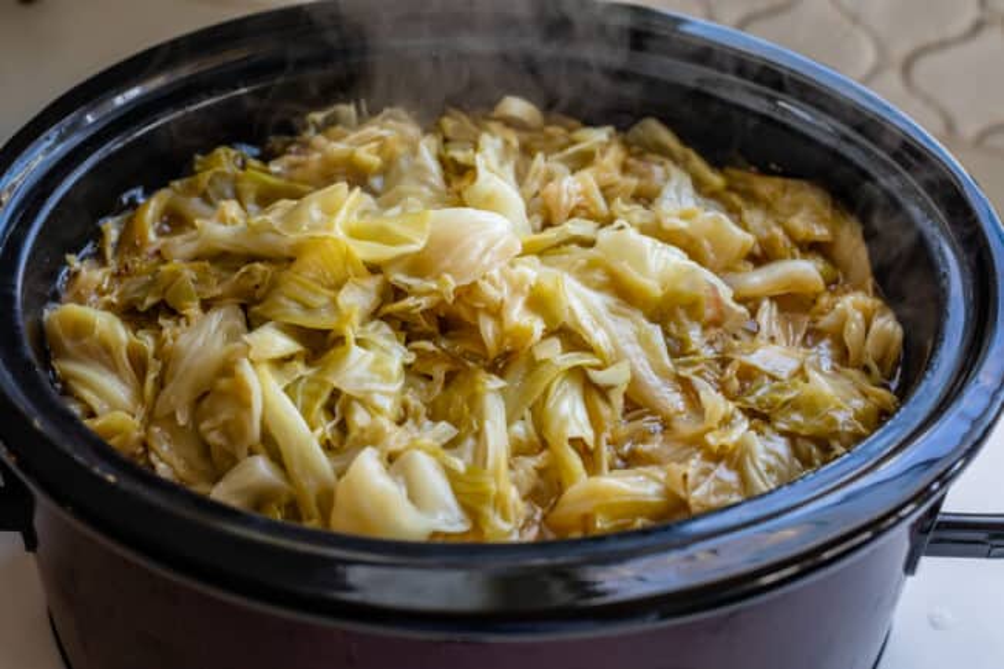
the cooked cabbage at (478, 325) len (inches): 10.6
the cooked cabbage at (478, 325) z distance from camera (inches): 23.2
